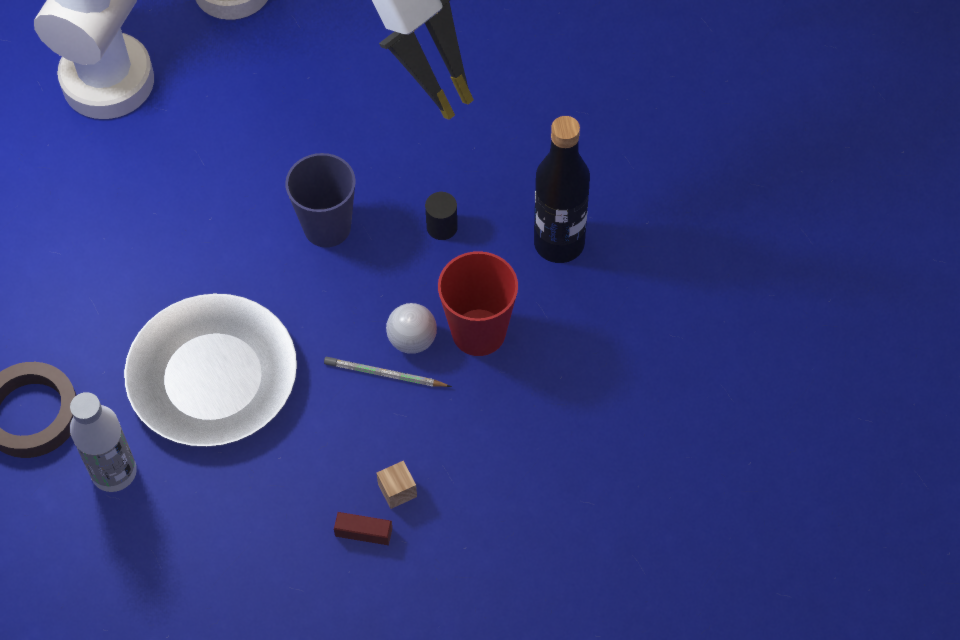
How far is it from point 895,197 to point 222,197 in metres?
0.798

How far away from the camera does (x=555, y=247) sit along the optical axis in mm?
2118

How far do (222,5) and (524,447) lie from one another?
0.698 m

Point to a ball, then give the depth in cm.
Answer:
[411, 328], 204.6 cm

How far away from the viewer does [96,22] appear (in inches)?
83.16

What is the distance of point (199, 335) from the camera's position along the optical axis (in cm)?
210.0

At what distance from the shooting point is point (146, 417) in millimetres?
2031

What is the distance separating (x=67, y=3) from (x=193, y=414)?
1.603 feet

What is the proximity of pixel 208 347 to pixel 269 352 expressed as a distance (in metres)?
0.071

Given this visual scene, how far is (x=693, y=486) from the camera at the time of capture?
79.08 inches

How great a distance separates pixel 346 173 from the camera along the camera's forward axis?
6.927 ft

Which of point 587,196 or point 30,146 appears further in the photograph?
point 30,146

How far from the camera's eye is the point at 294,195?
2118 mm

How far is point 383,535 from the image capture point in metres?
1.960

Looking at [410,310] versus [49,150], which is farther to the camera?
[49,150]

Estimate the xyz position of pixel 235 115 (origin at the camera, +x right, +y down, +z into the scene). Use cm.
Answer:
(-29.8, -24.9, 225.3)

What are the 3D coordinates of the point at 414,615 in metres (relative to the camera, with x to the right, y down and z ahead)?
(-0.069, 0.310, 1.940)
